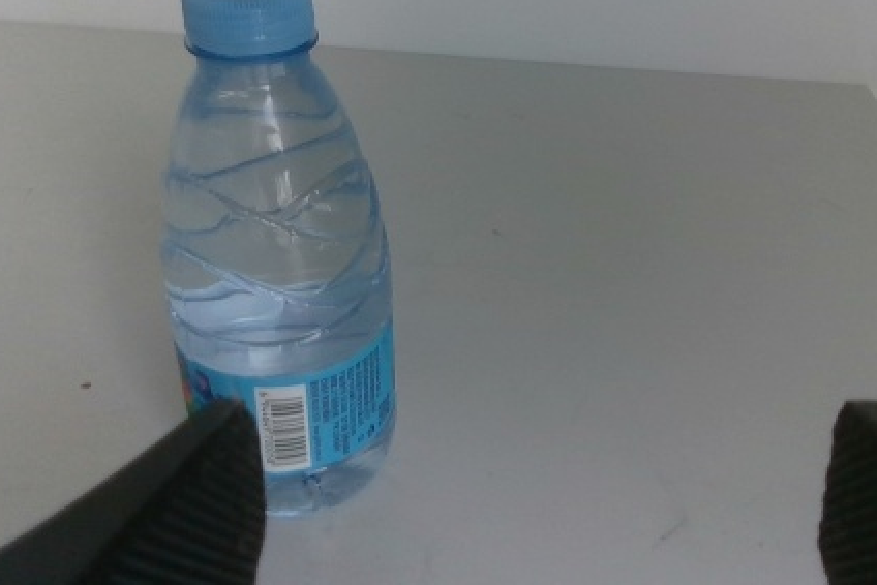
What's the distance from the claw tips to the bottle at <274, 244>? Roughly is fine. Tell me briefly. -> The bottle at <274, 244> lies roughly 14 centimetres from the fingertips.
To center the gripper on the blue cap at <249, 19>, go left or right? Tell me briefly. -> To line up with the blue cap at <249, 19>, the gripper must shift left.
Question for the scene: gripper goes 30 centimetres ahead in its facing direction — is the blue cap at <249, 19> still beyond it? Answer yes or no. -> no
